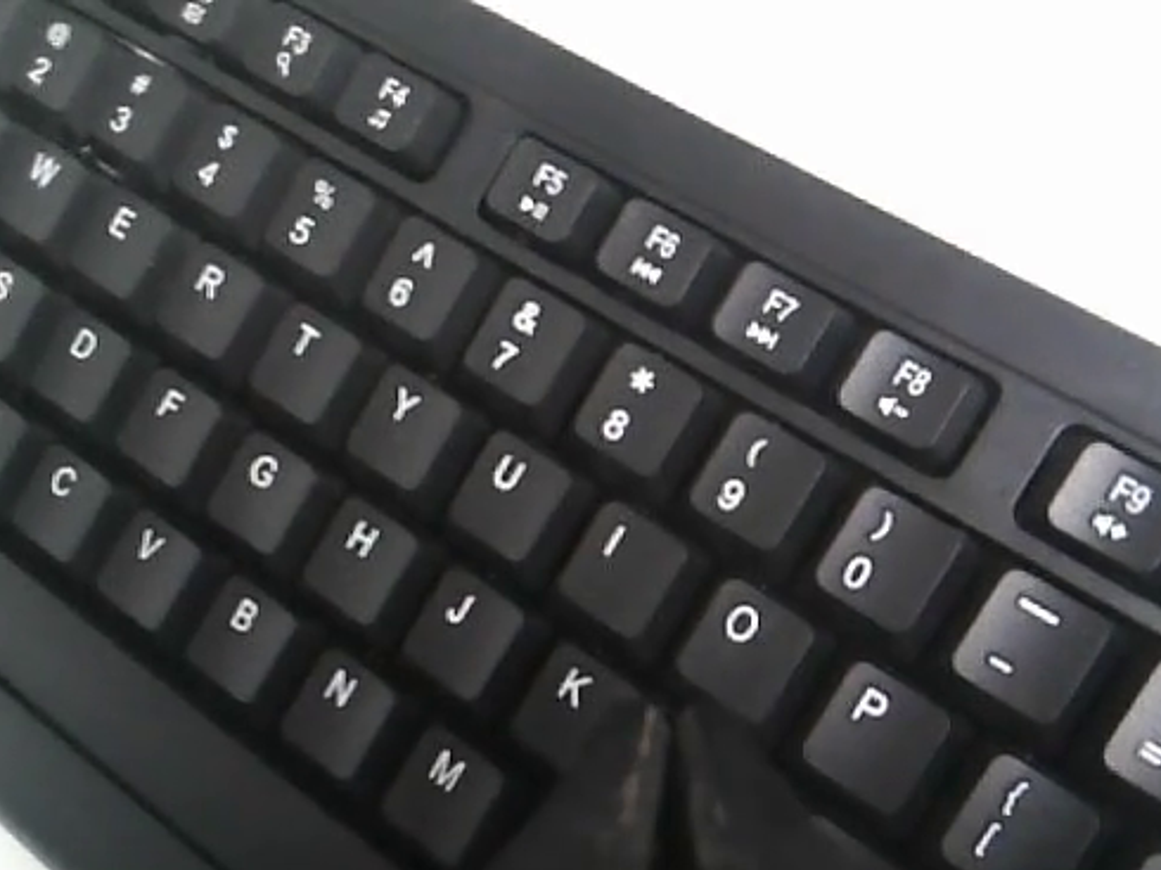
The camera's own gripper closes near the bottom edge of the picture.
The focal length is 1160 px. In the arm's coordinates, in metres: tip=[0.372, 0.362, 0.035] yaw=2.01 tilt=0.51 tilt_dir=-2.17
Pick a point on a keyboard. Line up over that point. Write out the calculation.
Keyboard: pixel (396, 404)
Spot straight below the gripper: (721, 808)
Offset right in the picture ≈ -0.048 m
Offset up in the picture ≈ 0.053 m
Picture right, in the arm's axes = (cos(yaw), sin(yaw)) = (cos(2.01), sin(2.01)) = (-0.425, 0.905)
Picture up, in the arm's axes = (-sin(yaw), cos(yaw)) = (-0.905, -0.425)
Move = offset right * picture right + offset up * picture up = -0.048 * (-0.425, 0.905) + 0.053 * (-0.905, -0.425) = (-0.028, -0.066) m
Goal = tip + move = (0.372, 0.362) + (-0.028, -0.066) = (0.344, 0.296) m
Length of the move = sqrt((-0.028)^2 + (-0.066)^2) = 0.072 m
Already lined up (within 0.02 m)? 0.072 >= 0.02, so no
